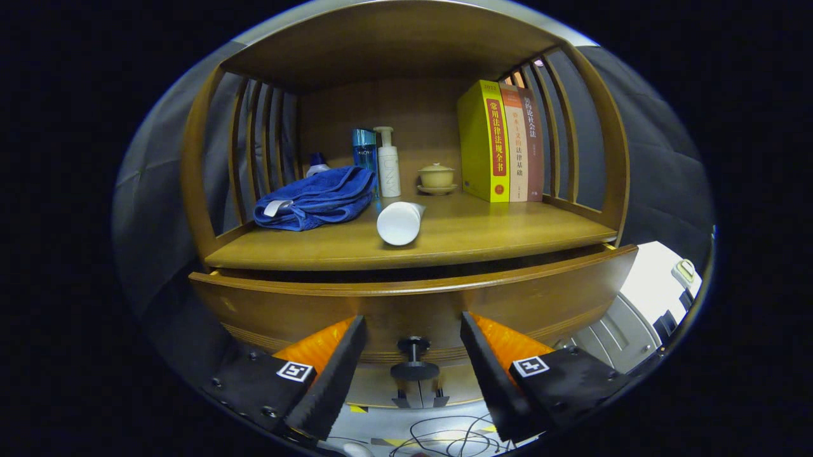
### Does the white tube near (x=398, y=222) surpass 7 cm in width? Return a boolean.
False

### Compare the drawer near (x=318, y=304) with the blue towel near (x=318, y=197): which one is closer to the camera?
drawer

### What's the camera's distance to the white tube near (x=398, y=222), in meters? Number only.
0.186

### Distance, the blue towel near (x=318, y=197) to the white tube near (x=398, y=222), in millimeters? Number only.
163

